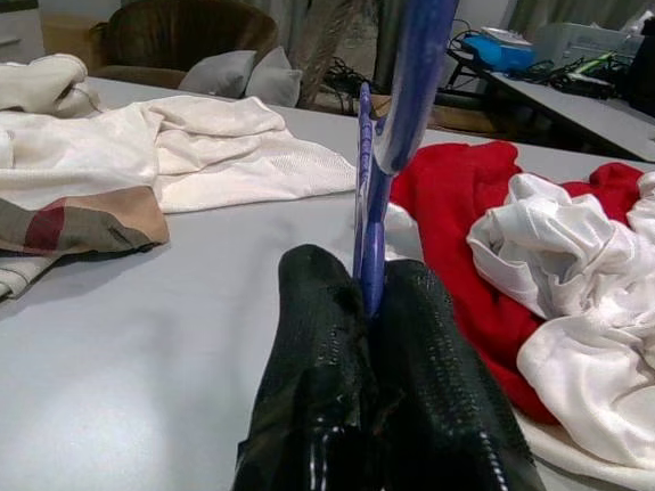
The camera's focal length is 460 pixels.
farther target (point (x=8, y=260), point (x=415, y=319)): point (x=8, y=260)
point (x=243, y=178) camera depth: 45.8cm
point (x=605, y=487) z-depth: 23.0cm
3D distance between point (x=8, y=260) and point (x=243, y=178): 22.5cm
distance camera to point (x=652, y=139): 90.9cm
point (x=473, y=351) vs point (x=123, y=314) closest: point (x=473, y=351)
